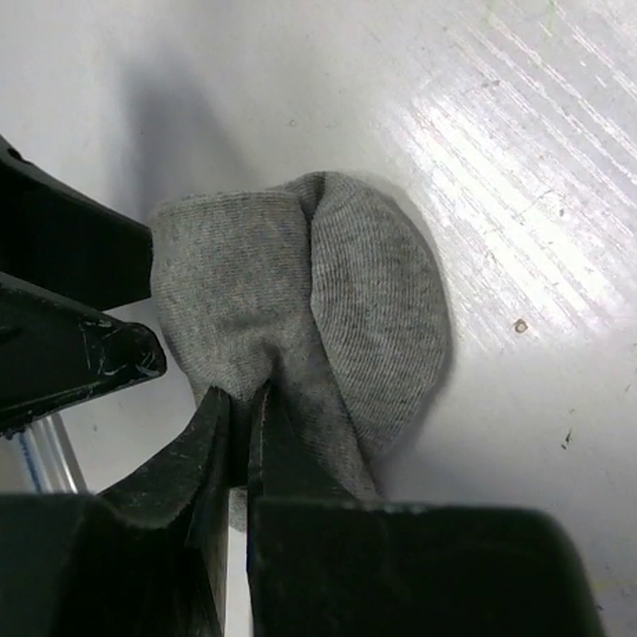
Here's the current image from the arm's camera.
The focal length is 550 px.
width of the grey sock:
77 millimetres.
